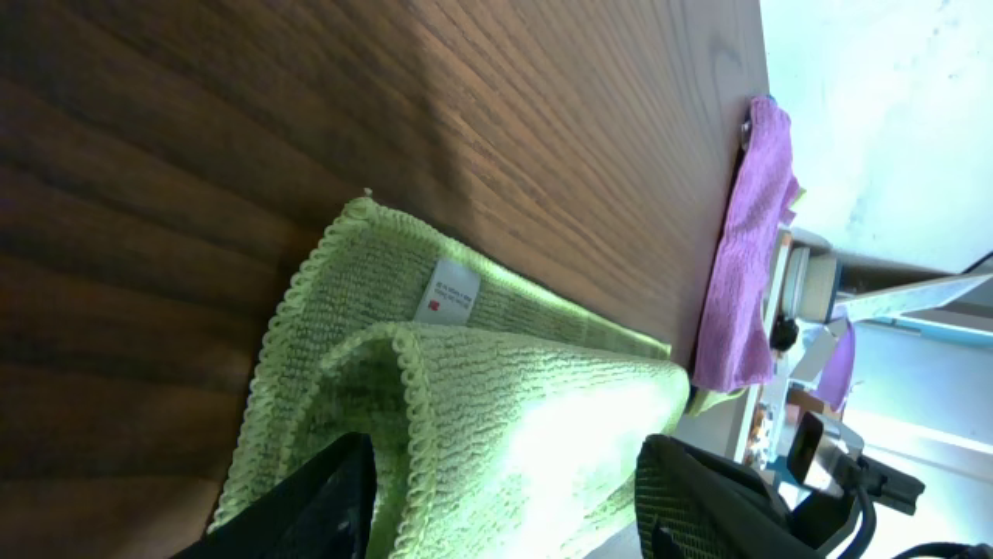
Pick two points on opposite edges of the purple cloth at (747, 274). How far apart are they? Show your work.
Actual span ≈ 30.7 cm
Edge pixels: (731, 390), (772, 99)
Span in the image = √((772 - 731)² + (390 - 99)²) = 294 px
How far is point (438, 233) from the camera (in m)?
0.12
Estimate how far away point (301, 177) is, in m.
0.10
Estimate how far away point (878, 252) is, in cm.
120.4
